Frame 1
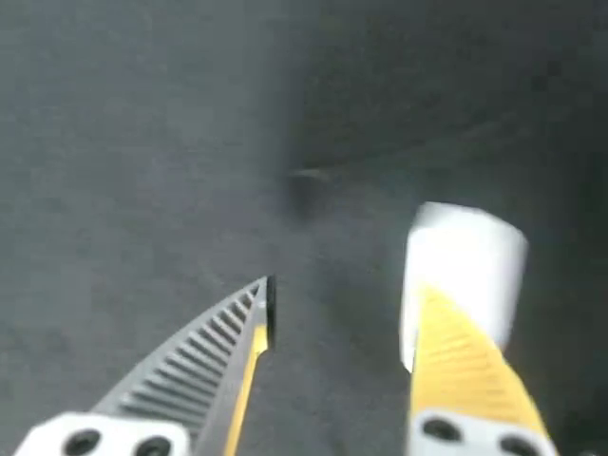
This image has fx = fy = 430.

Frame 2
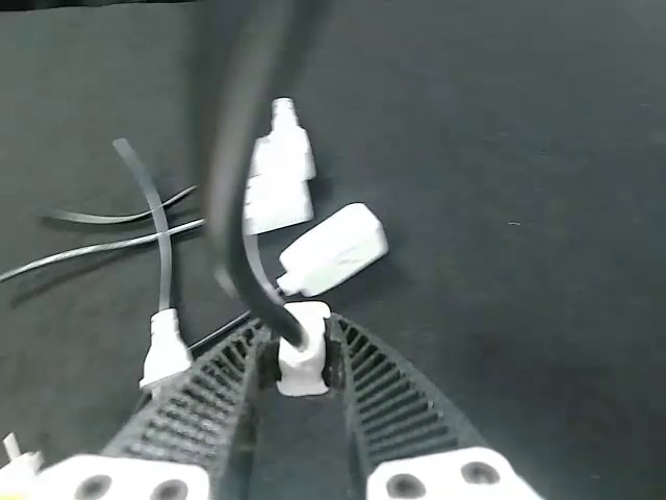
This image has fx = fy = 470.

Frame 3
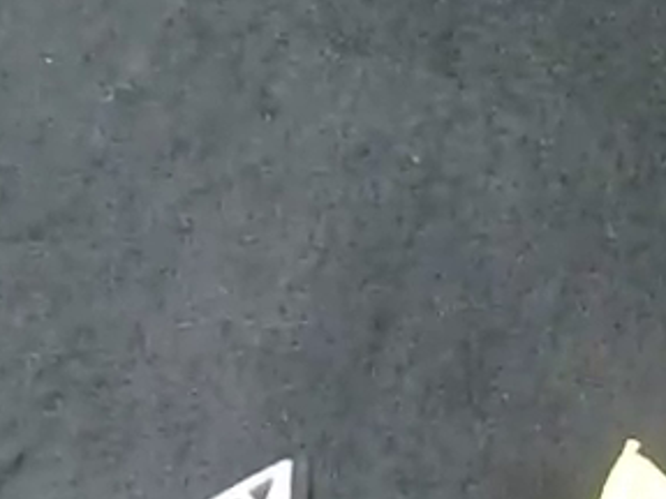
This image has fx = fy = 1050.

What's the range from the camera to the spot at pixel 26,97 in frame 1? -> Roughly 114 mm from the viewpoint.
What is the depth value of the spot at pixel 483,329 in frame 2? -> Looks like 222 mm.
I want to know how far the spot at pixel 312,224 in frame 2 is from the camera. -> That's 264 mm.
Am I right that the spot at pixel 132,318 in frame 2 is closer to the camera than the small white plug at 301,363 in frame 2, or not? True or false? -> false
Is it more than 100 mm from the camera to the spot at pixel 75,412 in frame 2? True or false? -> true
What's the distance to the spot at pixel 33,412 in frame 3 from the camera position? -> It's roughly 191 mm from the lens.
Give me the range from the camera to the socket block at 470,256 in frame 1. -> Its depth is about 123 mm.
